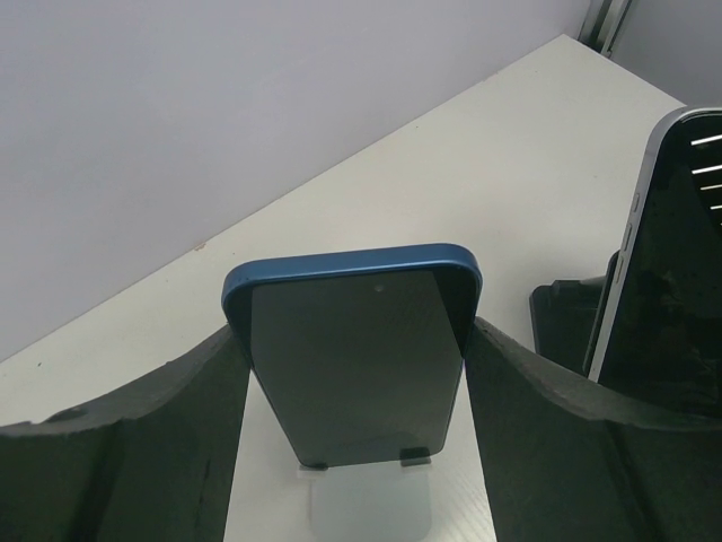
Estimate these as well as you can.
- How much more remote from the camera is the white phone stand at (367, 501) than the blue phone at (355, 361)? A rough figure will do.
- Approx. 11 cm.
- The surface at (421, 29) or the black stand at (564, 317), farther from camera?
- The surface at (421, 29).
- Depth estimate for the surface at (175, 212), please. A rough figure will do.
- Approx. 31 cm.
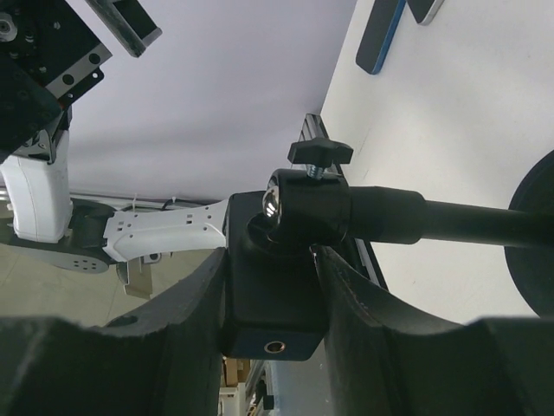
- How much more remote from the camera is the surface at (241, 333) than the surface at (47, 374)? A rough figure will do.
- Approx. 7 cm.
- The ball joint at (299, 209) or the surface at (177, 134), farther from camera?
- The surface at (177, 134).
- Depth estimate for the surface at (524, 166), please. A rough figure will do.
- Approx. 22 cm.
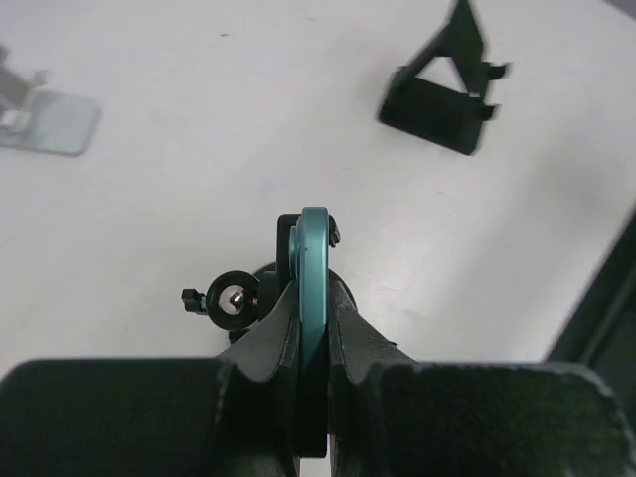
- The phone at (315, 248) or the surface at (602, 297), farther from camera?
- The surface at (602, 297).
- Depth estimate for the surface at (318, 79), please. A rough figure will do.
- Approx. 42 cm.
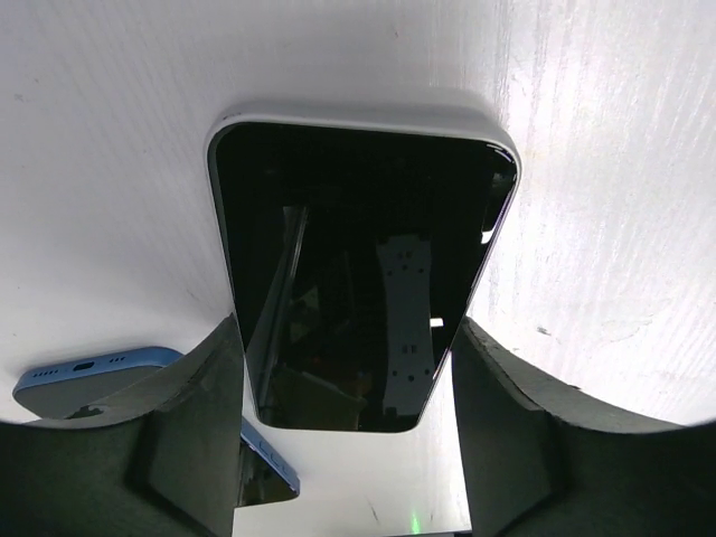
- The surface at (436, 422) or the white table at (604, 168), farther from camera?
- The surface at (436, 422).
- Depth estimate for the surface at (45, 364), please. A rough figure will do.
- Approx. 16 cm.
